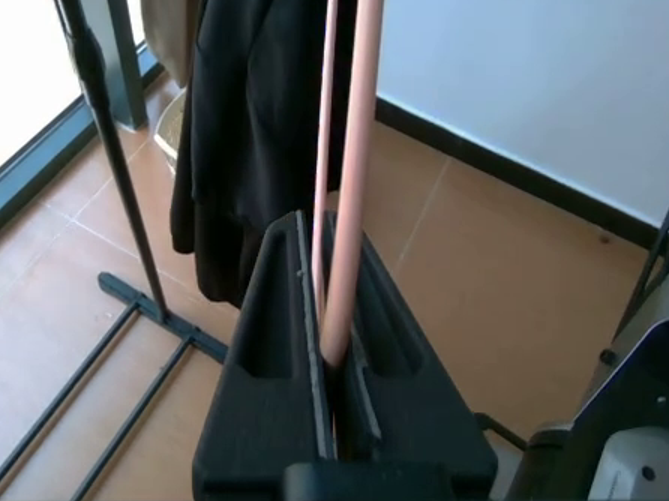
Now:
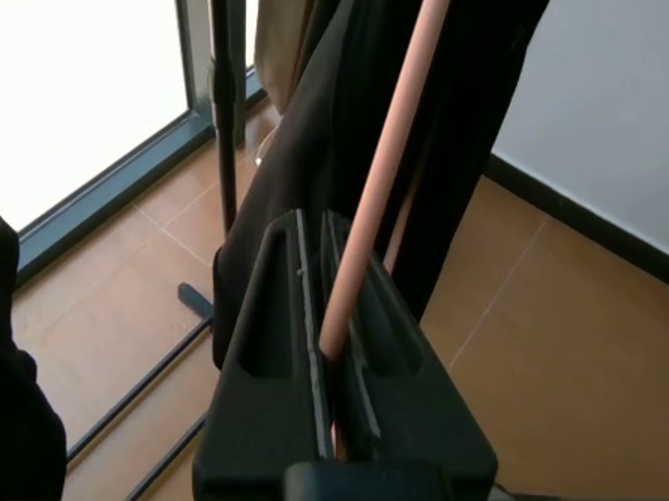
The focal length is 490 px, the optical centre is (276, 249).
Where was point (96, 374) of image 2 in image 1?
[25, 377]
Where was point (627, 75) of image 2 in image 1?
[500, 15]
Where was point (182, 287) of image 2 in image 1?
[102, 276]
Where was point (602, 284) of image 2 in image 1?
[503, 214]
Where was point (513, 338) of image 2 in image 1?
[429, 276]
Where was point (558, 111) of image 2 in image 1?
[445, 56]
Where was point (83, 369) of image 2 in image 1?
[9, 375]
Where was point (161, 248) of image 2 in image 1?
[75, 239]
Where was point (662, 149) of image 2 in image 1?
[538, 82]
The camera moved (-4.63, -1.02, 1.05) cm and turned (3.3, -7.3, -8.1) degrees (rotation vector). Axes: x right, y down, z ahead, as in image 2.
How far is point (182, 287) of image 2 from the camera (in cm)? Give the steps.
Match in image 1: (102, 276)
Lens distortion: small
Corrected for the turn = (102, 276) rotated by (-3.3, 7.3, 8.1) degrees = (165, 283)
Disparity in x = 165 − 182 = -17 px
Pixels from centre = 165 − 276 = -111 px
Depth = (focal length × move right − pixels from centre × move ahead) ÷ disparity = (490 × (-4.63) − (-111) × 1.05) ÷ (-17) = (-2268.7 − (-116.55)) ÷ (-17) = -2152.15 ÷ (-17) = 126.6 cm
